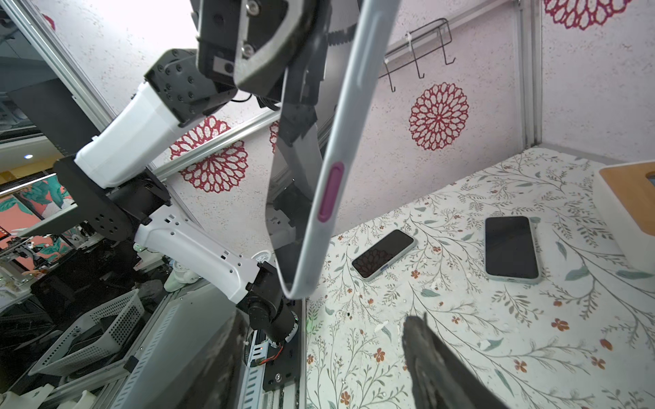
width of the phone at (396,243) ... 7 centimeters
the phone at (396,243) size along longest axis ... 15 centimeters
